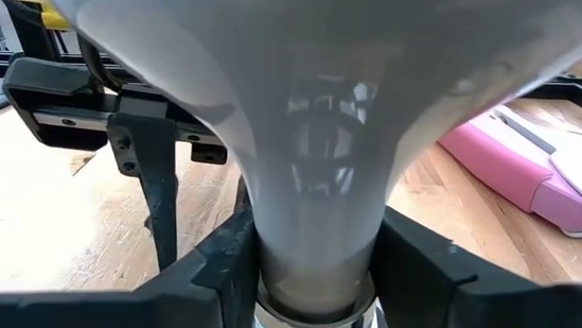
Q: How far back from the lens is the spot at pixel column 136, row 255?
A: 210 millimeters
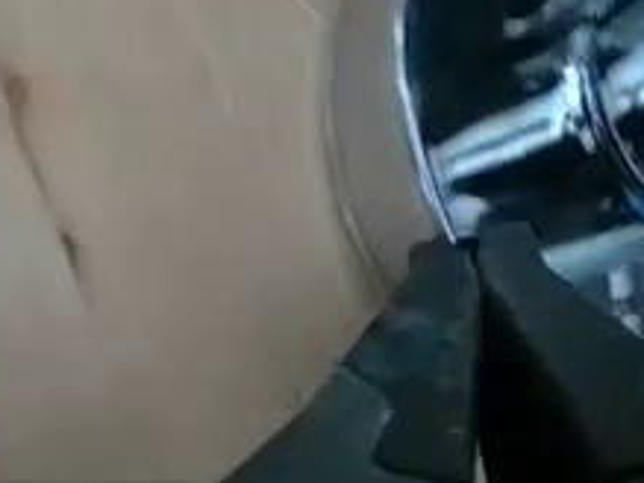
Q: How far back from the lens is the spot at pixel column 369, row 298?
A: 126 millimeters
